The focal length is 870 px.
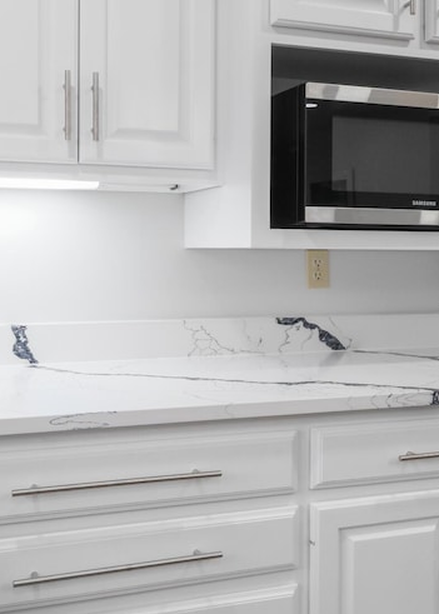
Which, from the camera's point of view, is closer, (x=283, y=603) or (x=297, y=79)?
(x=283, y=603)

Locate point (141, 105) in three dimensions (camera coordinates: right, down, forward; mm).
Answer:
(-178, -460, 1960)

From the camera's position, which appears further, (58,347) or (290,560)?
(58,347)

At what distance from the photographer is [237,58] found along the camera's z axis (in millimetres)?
1981

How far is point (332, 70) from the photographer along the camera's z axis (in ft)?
7.27

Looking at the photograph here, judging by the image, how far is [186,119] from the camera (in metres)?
2.00

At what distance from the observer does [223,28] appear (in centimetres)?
204

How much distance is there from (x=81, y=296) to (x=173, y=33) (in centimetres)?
72

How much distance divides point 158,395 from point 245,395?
0.58ft

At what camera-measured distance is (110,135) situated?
1.94 metres

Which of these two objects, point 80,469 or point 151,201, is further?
point 151,201

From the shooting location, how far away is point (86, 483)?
5.48 ft

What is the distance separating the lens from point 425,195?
205 cm

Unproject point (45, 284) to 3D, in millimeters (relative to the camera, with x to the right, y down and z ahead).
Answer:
(-441, -59, 2228)

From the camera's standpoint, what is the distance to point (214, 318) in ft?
7.76

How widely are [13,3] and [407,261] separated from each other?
53.1 inches

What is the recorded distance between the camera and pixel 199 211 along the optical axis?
2248 mm

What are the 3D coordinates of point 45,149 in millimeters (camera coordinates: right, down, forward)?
(-381, -345, 1889)

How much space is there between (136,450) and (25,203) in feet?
2.63

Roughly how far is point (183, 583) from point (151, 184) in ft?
2.90

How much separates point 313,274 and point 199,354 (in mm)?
407
